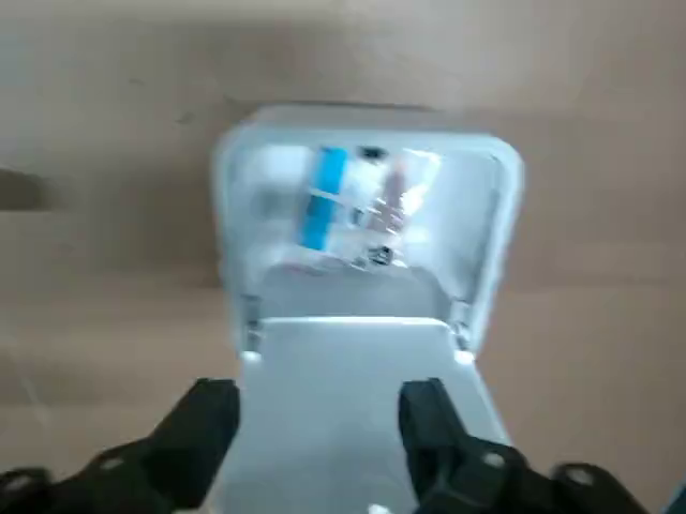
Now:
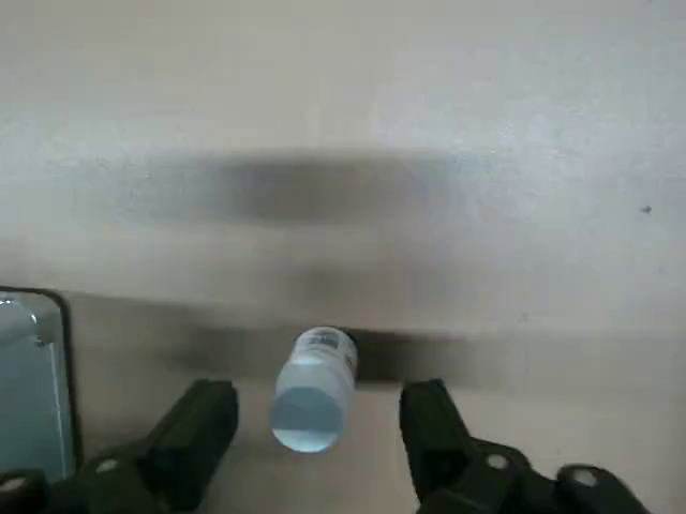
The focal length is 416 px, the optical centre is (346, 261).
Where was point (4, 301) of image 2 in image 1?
out of view
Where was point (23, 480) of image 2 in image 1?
on the gripper
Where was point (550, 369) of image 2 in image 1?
[108, 188]
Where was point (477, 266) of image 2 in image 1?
[37, 119]
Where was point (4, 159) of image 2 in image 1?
out of view
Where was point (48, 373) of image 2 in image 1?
out of view
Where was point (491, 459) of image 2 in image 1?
on the gripper
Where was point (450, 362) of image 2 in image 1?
[45, 186]
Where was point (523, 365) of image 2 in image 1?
[91, 186]
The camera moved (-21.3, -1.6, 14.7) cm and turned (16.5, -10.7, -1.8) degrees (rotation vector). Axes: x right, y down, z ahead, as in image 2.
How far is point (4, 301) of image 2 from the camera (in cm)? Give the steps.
In image 1: out of view, so can't triangulate
Depth ≈ 20.5 cm
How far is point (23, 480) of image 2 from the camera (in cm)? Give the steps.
In image 1: it moves with the camera, so can't triangulate
Depth ≈ 8.7 cm
